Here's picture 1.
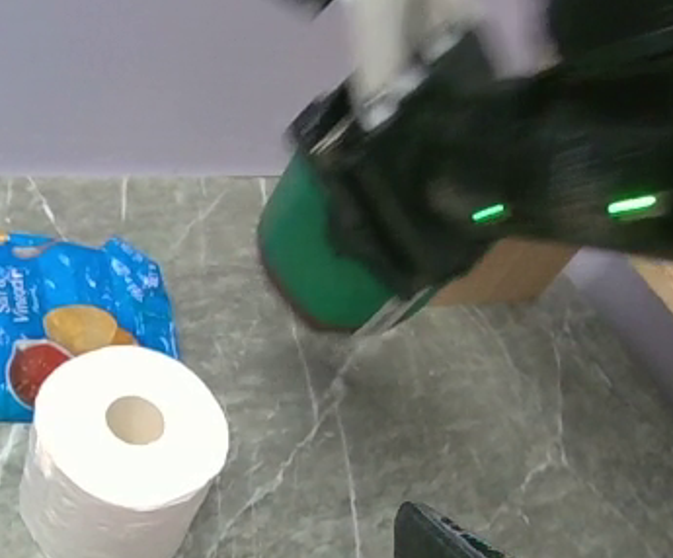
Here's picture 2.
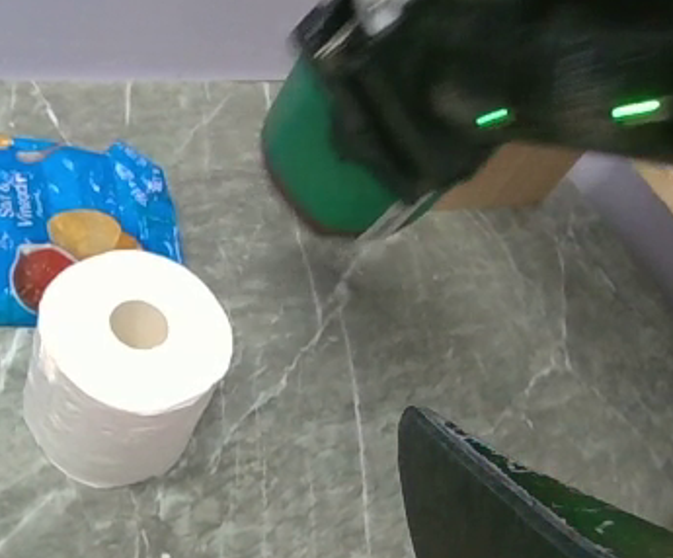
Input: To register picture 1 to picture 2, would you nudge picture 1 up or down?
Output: up
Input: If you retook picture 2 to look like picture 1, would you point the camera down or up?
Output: up
